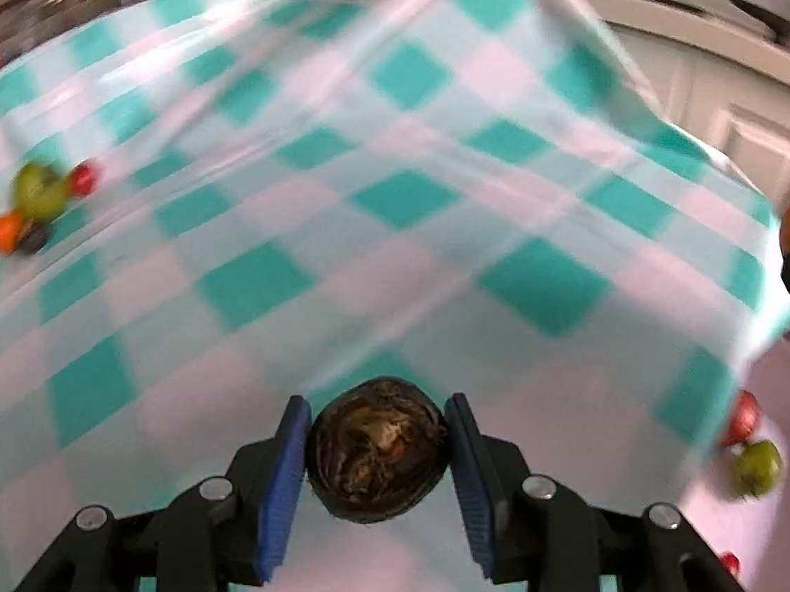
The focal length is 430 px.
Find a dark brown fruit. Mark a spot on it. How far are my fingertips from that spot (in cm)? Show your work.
Where the fingertips would meet: at (379, 416), depth ≈ 13.1 cm
Dark brown fruit: at (377, 457), depth ≈ 9.6 cm
Forward = object depth - fingertip depth = 9.6 - 13.1 = -3.5 cm
Right of the fingertips ≈ 0.0 cm
Down from the fingertips ≈ 0.1 cm
Distance = √(forward² + right² + down²) = √((-3.5)² + 0.0² + 0.1²) = 3.5 cm
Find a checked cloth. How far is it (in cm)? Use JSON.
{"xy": [256, 136], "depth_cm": 36.8}
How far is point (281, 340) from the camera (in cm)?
20.3
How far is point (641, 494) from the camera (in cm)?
13.3
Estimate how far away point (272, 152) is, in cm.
34.6
